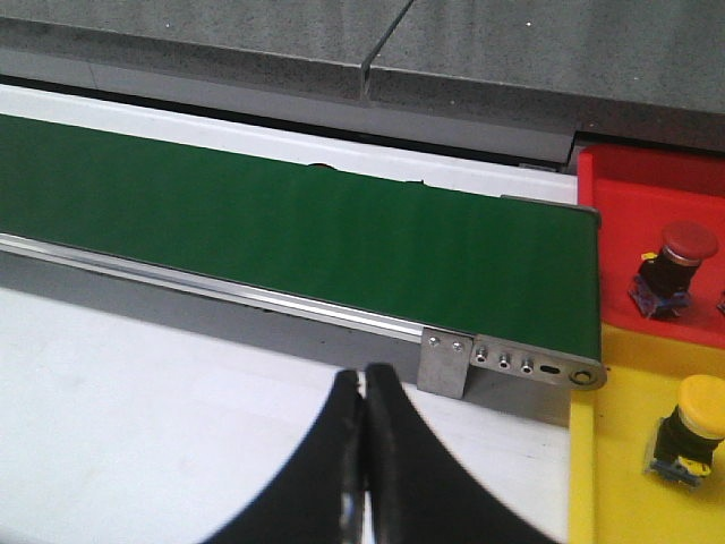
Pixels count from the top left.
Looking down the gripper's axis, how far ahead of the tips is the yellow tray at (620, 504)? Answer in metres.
Roughly 0.174 metres.
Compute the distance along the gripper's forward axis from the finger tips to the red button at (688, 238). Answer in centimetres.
Roughly 29.1 centimetres.
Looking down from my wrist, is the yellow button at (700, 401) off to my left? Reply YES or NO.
NO.
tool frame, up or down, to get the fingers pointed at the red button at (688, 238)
Down.
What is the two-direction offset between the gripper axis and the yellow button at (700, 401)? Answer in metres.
0.186 metres to the right / 0.114 metres down.
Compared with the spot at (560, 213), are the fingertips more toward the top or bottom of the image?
Bottom.
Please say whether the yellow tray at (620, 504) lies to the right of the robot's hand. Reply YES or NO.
YES.
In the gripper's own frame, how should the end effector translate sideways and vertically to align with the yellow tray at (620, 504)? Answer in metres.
0.156 metres to the right / 0.192 metres down.
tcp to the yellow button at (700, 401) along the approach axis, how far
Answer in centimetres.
Roughly 17.0 centimetres.
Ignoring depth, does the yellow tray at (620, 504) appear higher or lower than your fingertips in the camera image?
Lower.
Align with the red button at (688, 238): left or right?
Right.
